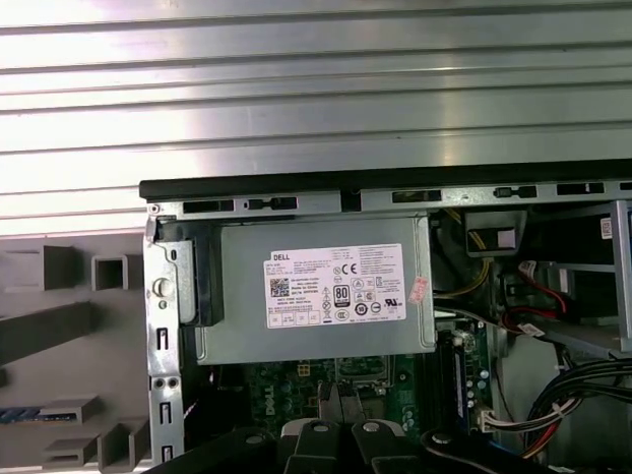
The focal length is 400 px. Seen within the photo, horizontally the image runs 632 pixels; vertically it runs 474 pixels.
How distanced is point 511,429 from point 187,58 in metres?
0.439

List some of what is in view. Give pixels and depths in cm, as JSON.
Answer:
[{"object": "tray", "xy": [51, 369], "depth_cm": 36.5}, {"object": "case wall", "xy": [158, 329], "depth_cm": 20.7}, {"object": "power supply", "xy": [315, 333], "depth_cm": 22.2}, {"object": "motherboard", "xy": [286, 382], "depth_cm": 35.7}]

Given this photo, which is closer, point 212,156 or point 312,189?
point 312,189

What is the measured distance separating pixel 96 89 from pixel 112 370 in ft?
0.880

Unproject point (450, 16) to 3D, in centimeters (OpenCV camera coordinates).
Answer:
(13.3, -21.8, 39.6)

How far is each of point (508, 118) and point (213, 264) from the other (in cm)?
32.9

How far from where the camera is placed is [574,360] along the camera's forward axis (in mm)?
322

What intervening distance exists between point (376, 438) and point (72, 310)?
0.330 metres

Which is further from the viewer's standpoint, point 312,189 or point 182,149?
point 182,149

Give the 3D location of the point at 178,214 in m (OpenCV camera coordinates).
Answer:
(-0.073, -0.012, 0.213)

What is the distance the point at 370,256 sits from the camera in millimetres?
224

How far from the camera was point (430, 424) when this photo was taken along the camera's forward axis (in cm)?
35.8

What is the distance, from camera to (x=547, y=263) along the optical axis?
0.299 m

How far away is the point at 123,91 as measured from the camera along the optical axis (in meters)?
0.386

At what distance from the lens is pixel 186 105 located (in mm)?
387

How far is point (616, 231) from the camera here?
22.4cm

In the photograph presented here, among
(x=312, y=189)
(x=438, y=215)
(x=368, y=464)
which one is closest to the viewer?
(x=368, y=464)

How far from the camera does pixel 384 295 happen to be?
8.81 inches
